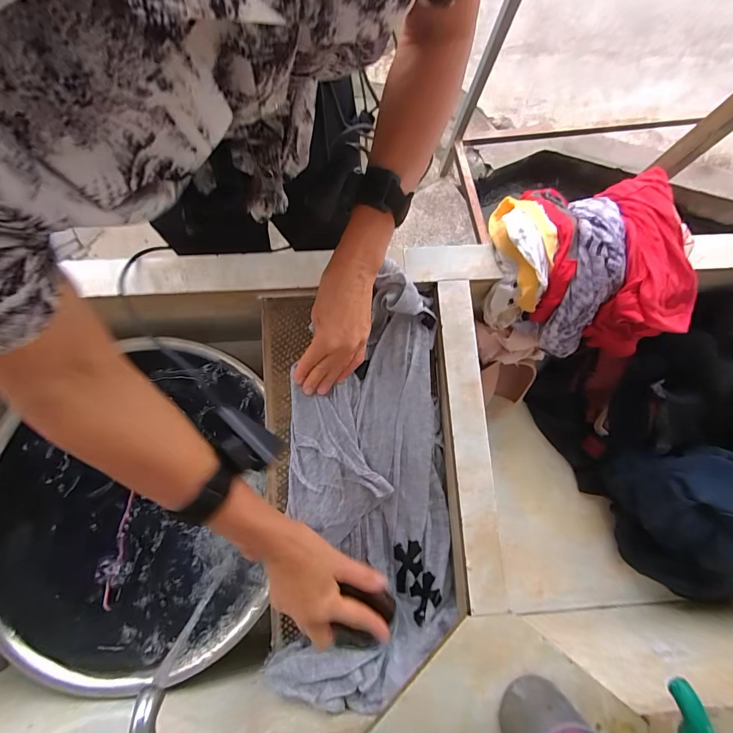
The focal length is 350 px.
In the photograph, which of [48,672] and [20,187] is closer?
[20,187]

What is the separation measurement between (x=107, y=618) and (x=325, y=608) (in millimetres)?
289

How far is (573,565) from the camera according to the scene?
0.568 metres

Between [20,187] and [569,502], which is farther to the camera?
[569,502]

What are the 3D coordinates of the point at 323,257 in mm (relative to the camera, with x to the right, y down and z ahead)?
(-50, -128, 412)

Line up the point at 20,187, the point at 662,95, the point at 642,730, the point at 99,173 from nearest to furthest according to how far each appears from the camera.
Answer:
the point at 20,187 → the point at 99,173 → the point at 642,730 → the point at 662,95

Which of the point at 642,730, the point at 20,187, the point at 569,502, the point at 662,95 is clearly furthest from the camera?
the point at 662,95

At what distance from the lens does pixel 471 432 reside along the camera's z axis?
383 millimetres

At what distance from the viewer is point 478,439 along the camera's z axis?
1.251ft

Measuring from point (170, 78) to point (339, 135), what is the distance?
1.023 ft

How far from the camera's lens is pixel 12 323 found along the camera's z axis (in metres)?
0.172

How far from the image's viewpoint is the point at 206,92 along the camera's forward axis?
0.186 m

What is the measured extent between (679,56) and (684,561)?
2242mm

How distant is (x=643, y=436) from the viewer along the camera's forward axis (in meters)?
0.511

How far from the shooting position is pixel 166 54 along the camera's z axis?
165 mm

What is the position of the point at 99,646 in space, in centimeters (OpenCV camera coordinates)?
(-31.0, 32.4, 41.7)

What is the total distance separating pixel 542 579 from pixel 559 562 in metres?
0.040

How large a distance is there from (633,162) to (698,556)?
67.31 inches

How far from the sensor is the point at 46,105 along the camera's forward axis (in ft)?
0.514

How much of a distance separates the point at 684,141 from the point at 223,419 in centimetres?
73.5

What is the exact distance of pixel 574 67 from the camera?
1.581 m

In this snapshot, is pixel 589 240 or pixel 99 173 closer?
pixel 99 173

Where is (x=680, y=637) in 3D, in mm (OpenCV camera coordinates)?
(410, 354, 470)
